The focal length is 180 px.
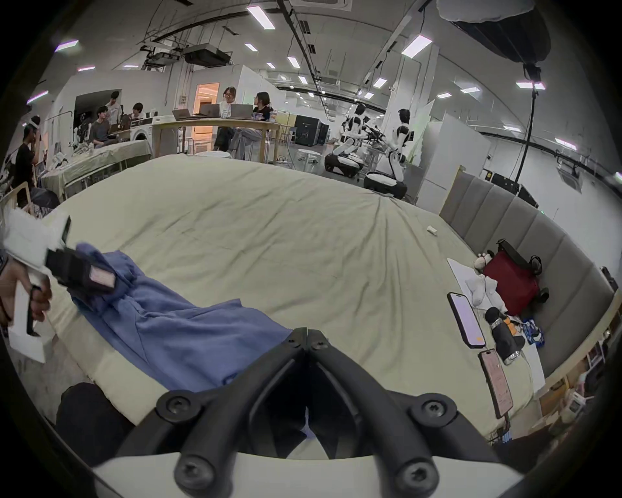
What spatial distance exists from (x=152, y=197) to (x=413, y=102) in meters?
6.404

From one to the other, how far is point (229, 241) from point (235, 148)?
2.505 metres

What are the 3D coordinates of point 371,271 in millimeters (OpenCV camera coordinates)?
(134, 49, 392)

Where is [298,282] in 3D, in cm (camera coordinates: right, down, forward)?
(-2.2, 5.9, 32.1)

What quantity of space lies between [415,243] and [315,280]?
0.426 metres

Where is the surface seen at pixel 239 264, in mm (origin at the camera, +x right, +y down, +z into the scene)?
(-131, 27, 324)

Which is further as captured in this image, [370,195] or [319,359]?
[370,195]

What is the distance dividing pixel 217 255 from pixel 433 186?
129.10 inches

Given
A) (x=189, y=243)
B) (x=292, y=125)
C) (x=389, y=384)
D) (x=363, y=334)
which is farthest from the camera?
(x=292, y=125)

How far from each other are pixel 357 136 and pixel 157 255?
144.36 inches

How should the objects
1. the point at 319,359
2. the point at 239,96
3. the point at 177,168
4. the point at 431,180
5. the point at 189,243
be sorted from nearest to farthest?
the point at 319,359 → the point at 189,243 → the point at 177,168 → the point at 431,180 → the point at 239,96

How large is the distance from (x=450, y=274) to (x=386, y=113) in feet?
20.043

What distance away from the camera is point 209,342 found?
138 mm

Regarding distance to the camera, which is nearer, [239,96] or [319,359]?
[319,359]

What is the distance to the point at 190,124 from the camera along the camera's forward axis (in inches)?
57.49

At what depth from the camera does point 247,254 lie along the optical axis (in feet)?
1.146

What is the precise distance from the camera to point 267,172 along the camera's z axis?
2.810ft

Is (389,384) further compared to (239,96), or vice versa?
(239,96)

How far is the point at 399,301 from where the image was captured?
33.3 centimetres

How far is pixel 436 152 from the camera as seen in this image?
87.45 inches

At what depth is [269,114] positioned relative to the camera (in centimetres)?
189.2

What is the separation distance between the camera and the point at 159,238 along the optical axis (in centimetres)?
31.8

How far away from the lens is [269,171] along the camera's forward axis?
873mm
